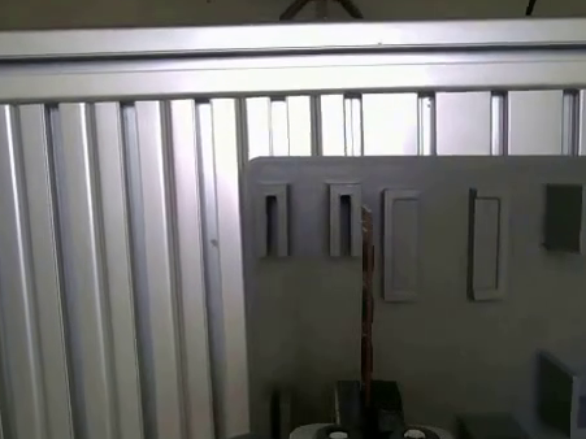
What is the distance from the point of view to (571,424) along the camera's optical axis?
238 mm

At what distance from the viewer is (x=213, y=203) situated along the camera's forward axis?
11.03 inches

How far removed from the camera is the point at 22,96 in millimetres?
277

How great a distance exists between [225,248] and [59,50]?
0.437 feet

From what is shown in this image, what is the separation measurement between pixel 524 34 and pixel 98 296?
268mm

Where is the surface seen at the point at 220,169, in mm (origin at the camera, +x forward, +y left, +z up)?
(277, 38, 26)

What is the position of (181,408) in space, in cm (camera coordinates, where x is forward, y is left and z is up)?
(28.8, 6.3, -10.6)

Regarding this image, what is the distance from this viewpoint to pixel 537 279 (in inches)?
10.59

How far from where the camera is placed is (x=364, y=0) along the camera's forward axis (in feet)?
3.413

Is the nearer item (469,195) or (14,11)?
(469,195)

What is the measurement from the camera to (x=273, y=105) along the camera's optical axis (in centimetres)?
27.6

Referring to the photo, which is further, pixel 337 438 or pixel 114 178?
pixel 114 178

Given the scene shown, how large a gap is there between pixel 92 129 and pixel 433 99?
7.13 inches

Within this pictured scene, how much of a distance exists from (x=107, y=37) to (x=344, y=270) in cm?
17.2

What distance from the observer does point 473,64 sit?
0.270 m

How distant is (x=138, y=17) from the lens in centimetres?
106.7

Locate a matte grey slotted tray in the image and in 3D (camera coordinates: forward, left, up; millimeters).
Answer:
(309, 327), at (274, -9, -58)

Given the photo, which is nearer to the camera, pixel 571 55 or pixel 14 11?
pixel 571 55
